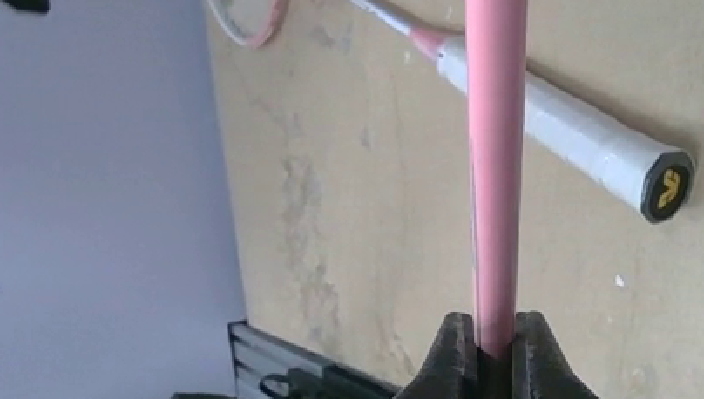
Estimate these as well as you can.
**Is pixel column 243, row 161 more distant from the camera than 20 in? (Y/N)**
Y.

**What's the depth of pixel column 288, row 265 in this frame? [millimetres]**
Estimated at 719 mm.

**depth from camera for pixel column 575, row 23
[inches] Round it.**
The camera is 13 in from pixel column 575, row 23.

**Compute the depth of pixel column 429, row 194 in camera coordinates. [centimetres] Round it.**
Close to 47 cm.

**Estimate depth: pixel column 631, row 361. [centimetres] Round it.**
Around 33 cm.

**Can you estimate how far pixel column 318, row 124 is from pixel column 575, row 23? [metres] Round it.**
~0.31 m

